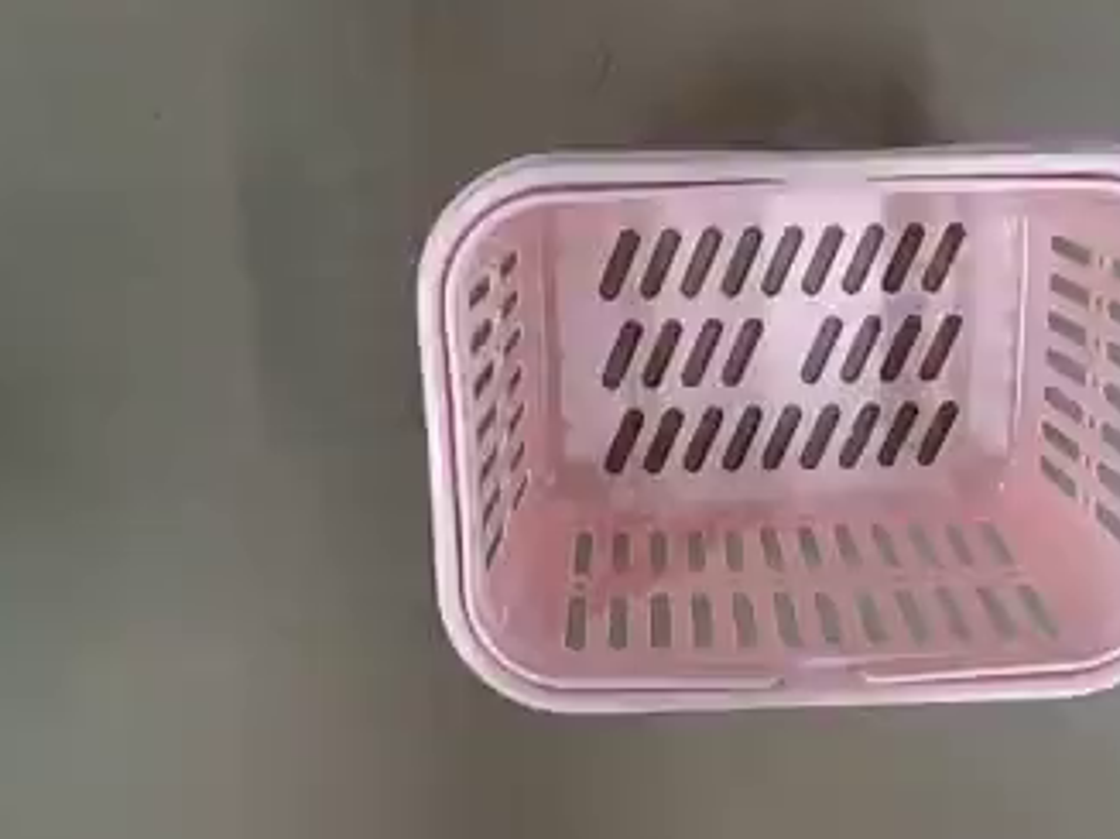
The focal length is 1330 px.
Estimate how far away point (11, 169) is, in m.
0.580
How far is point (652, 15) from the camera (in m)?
0.567
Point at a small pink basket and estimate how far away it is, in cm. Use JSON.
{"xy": [799, 426], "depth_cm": 61.6}
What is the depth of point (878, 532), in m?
0.601
